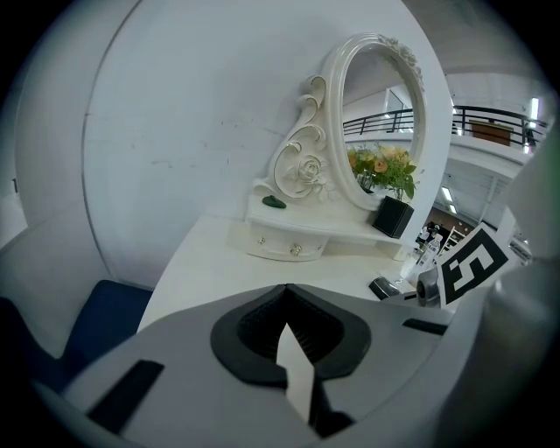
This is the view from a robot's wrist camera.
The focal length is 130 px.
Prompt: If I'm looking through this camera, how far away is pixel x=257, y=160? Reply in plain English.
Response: 315 mm, roughly.

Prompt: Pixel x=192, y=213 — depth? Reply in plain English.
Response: Its depth is about 326 mm.

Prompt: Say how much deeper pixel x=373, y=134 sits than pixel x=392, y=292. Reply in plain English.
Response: Around 3291 mm, I think.

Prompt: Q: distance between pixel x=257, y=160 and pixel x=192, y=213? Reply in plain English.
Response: I get 227 mm.

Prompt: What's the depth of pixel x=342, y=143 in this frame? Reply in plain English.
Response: Pixel x=342, y=143 sits about 287 mm away.

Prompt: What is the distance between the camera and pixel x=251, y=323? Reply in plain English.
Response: Pixel x=251, y=323 sits about 63 mm away.

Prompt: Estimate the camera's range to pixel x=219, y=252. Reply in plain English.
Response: Approximately 233 mm.

